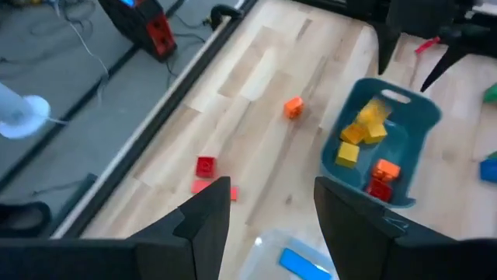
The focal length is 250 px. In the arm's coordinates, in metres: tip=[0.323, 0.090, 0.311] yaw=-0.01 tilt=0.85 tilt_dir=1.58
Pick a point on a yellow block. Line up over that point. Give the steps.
Yellow block: at (347, 155)
Going straight down, the gripper lands at: (263, 254)
Error right in the image ≈ 0.144 m
Error up in the image ≈ 0.147 m
Image right, in the arm's axes = (cos(yaw), sin(yaw)) = (cos(-0.01), sin(-0.01)) = (1.000, -0.010)
Image up, in the arm's axes = (-sin(yaw), cos(yaw)) = (0.010, 1.000)
Move = error right × image right + error up × image up = 0.144 × (1.000, -0.010) + 0.147 × (0.010, 1.000) = (0.145, 0.146) m
New position = tip + move = (0.323, 0.090) + (0.145, 0.146) = (0.468, 0.236) m
Distance to move = √(0.145² + 0.146²) = 0.206 m
Lined up already (within 0.02 m)? 0.206 ≥ 0.02, so no
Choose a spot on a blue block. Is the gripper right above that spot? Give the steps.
Blue block: at (293, 263)
Going straight down, the gripper lands at: (263, 254)
Error right in the image ≈ 0.044 m
Error up in the image ≈ -0.015 m
Image right, in the arm's axes = (cos(yaw), sin(yaw)) = (cos(-0.01), sin(-0.01)) = (1.000, -0.010)
Image up, in the arm's axes = (-sin(yaw), cos(yaw)) = (0.010, 1.000)
Move = error right × image right + error up × image up = 0.044 × (1.000, -0.010) + (-0.015) × (0.010, 1.000) = (0.044, -0.015) m
New position = tip + move = (0.323, 0.090) + (0.044, -0.015) = (0.367, 0.075) m
Distance to move = √(0.044² + (-0.015)²) = 0.046 m
Lined up (within 0.02 m)? 0.046 ≥ 0.02, so no
